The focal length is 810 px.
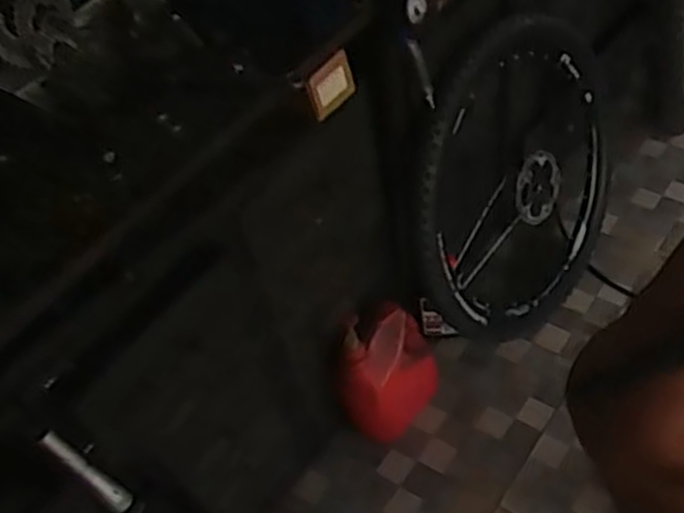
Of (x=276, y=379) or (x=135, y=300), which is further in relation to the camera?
(x=276, y=379)

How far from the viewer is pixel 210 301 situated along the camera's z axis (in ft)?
4.02

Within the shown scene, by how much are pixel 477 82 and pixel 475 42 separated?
7.7 centimetres

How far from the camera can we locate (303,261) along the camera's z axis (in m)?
1.45

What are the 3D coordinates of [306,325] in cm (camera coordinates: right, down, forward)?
(-6.6, 13.3, 156.1)

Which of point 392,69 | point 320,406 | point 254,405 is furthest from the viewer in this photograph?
point 320,406

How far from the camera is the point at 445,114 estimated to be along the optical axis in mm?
1511

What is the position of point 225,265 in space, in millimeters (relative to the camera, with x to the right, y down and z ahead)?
(-169, 15, 1212)

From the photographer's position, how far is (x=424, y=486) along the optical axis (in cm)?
176.3

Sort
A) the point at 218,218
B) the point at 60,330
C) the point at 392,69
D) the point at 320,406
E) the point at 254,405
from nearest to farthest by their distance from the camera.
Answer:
the point at 60,330
the point at 218,218
the point at 392,69
the point at 254,405
the point at 320,406

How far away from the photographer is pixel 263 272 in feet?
4.40

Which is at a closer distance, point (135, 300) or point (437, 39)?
point (135, 300)

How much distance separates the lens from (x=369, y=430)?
174.6 cm

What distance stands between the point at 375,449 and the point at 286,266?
57.1cm

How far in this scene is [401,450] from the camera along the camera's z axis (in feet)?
5.85

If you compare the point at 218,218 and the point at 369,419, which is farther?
the point at 369,419

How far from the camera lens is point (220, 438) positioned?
58.81 inches

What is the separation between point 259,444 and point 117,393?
1.716ft

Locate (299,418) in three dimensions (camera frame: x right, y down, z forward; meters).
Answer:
(-0.087, 0.336, 1.667)

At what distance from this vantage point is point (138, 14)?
1352 millimetres

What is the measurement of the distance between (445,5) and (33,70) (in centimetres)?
66.9

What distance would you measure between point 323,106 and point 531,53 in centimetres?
67.9

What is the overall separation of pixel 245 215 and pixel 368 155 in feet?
1.21
